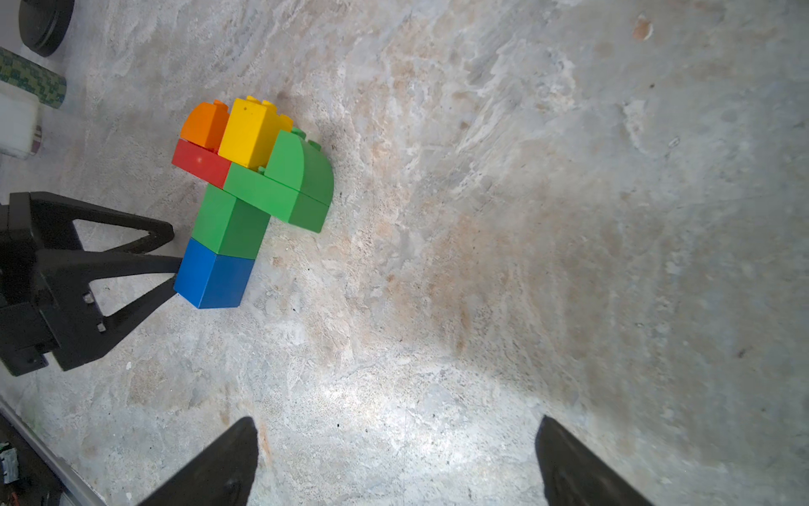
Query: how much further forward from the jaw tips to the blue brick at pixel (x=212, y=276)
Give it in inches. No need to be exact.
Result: 5 in.
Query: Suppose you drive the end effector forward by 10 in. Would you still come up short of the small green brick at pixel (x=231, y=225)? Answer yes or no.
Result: No.
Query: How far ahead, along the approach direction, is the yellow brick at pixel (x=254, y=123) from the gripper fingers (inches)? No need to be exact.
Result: 6 in.
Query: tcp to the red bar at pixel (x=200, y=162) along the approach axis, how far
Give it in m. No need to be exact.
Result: 0.15 m.
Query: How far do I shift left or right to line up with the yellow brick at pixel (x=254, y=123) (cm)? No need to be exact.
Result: 9 cm to the left.
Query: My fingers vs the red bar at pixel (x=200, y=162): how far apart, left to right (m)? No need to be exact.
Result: 0.14 m to the left.
